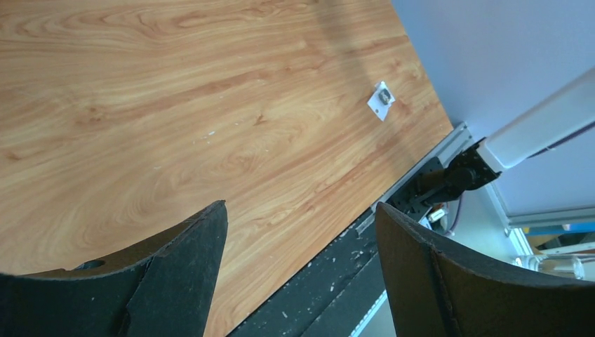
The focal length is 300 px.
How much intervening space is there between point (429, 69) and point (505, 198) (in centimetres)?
39.6

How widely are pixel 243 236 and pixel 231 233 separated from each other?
0.052 feet

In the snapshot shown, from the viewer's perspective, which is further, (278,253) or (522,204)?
(522,204)

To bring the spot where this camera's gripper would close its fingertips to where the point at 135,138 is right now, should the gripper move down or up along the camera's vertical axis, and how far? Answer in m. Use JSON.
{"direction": "up", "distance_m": 0.053}

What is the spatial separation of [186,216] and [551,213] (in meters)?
0.83

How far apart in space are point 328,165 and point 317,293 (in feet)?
0.62

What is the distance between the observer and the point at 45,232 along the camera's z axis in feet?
0.87

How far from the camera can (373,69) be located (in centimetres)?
61.5

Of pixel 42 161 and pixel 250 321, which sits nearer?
pixel 42 161

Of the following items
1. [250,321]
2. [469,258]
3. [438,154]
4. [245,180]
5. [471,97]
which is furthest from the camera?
[471,97]

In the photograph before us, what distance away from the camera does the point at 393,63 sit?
0.67 m

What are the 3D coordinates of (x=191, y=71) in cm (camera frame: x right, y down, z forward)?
(-14.2, -12.6, 38.3)

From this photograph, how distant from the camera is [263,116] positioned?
43.0 centimetres

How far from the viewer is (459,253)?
0.284ft

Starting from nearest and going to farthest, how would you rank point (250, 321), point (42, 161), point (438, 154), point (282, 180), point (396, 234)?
point (396, 234), point (42, 161), point (250, 321), point (282, 180), point (438, 154)

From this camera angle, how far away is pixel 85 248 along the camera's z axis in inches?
11.01

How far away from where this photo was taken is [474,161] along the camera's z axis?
48.5 centimetres

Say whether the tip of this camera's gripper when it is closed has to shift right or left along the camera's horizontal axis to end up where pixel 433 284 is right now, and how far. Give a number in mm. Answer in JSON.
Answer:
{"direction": "right", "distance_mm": 38}

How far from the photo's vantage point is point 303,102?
482mm

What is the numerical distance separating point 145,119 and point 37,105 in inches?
3.65

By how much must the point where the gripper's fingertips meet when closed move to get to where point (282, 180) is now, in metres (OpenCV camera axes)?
(-0.027, -0.004, 0.275)

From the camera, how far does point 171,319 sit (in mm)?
86

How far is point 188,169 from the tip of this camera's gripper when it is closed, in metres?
0.24

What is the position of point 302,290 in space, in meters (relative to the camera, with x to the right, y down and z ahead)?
(-0.001, 0.156, 0.398)

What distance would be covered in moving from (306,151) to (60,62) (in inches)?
12.11

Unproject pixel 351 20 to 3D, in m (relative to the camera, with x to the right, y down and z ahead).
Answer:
(0.098, -0.305, 0.611)

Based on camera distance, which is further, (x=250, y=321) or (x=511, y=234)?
(x=511, y=234)
